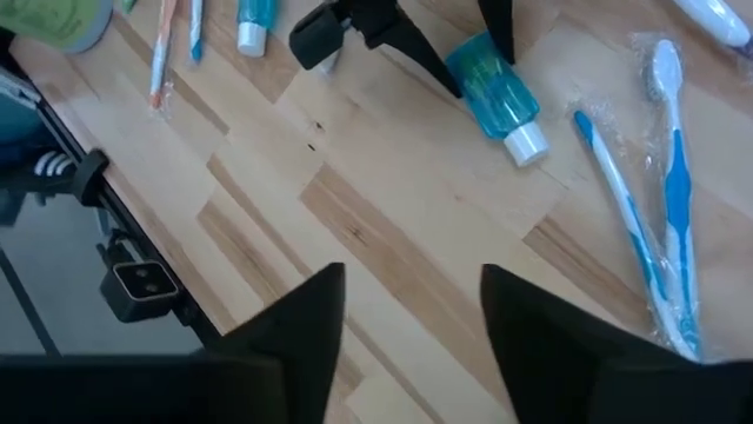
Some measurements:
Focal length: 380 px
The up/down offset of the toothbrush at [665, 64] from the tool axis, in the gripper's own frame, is 5.9 cm up.
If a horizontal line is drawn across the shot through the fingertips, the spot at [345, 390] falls below it.
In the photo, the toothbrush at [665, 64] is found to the right of the gripper.
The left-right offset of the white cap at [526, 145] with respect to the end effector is 8.3 cm to the right.
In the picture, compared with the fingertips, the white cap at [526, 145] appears higher.
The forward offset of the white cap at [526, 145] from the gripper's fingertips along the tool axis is 14.3 cm.
